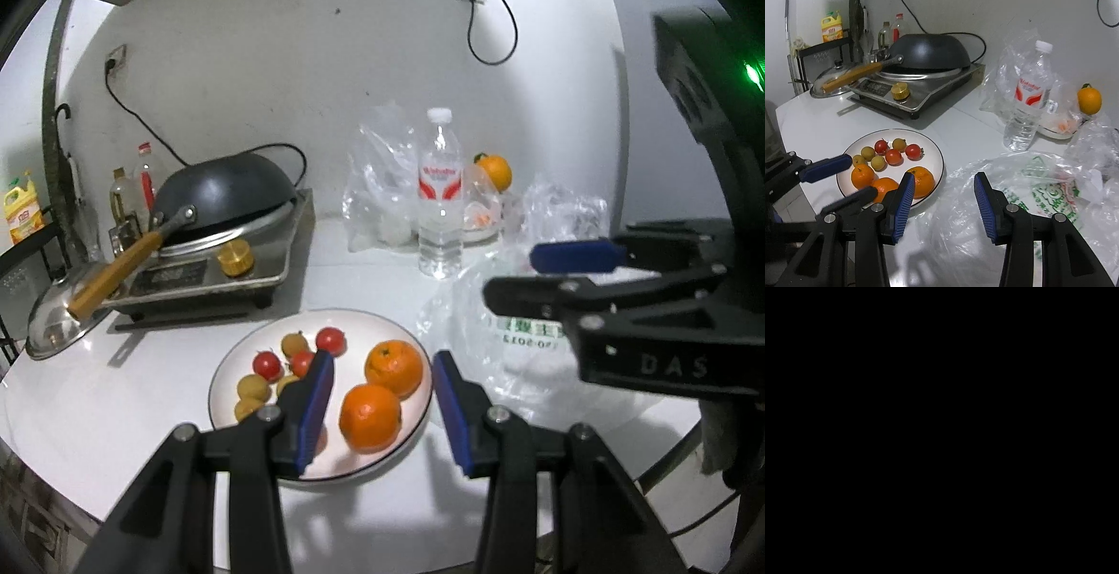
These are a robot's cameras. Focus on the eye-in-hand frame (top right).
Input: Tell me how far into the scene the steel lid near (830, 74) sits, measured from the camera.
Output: Around 551 mm.
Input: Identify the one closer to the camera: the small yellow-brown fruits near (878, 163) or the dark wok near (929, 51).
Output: The small yellow-brown fruits.
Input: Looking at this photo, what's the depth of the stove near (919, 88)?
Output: Around 367 mm.
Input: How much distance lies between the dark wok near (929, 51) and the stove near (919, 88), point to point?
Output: Around 151 mm.
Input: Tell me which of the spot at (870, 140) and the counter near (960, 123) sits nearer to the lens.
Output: The spot at (870, 140).
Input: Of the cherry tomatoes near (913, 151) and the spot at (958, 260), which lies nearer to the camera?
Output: The spot at (958, 260).
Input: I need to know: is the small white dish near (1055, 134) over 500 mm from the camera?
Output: No.
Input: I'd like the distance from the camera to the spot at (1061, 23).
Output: Around 343 mm.
